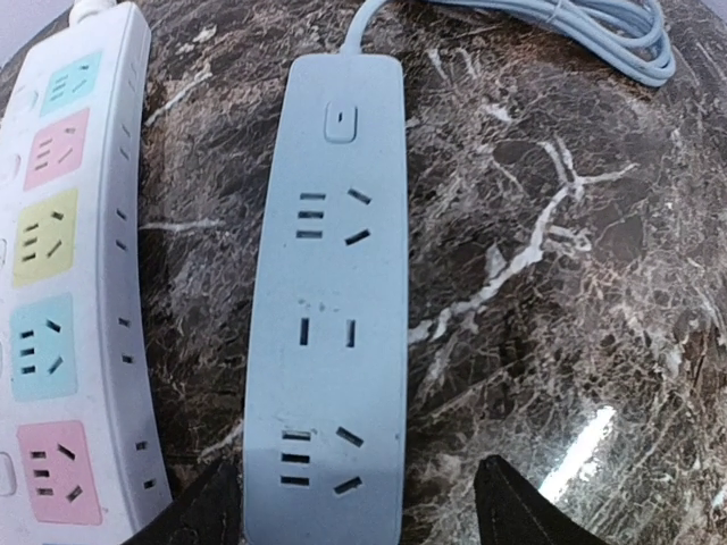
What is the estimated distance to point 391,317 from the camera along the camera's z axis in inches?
4.20

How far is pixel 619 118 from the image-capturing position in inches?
6.48

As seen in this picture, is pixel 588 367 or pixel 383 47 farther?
pixel 383 47

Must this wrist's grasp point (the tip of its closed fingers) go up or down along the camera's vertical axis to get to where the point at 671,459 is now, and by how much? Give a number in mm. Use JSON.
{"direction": "down", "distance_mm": 25}

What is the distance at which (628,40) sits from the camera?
0.543ft

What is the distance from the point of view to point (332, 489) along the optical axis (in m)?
0.09

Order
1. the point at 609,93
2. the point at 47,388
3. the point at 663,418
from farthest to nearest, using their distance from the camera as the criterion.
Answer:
1. the point at 609,93
2. the point at 663,418
3. the point at 47,388

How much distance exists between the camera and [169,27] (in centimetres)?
18.6

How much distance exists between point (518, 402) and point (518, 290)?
0.04 metres

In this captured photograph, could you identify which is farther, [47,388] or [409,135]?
[409,135]

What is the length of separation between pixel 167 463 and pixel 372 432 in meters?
0.08

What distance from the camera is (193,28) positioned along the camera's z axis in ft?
0.60

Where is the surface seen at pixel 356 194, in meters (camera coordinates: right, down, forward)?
(0.001, -0.024, 0.118)

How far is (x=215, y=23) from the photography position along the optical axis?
185mm

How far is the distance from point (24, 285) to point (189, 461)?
88 millimetres

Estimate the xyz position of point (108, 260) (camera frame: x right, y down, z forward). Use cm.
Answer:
(-8.4, -0.5, 11.5)

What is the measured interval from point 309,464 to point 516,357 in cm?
8.1

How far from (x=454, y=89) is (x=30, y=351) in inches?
8.12

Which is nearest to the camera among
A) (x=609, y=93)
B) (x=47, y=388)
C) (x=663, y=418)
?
(x=47, y=388)

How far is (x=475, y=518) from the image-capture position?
11.2 centimetres

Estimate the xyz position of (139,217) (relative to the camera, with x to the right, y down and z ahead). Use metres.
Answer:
(-0.091, -0.024, 0.147)

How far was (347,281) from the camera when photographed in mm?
110

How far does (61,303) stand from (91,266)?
0.67 inches

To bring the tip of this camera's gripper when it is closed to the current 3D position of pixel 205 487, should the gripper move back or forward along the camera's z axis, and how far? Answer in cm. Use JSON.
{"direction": "back", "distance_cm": 2.0}

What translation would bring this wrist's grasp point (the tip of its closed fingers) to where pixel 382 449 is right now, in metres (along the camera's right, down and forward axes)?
(0.005, -0.008, 0.004)

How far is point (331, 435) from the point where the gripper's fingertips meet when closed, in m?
0.01

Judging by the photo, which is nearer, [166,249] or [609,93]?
[166,249]
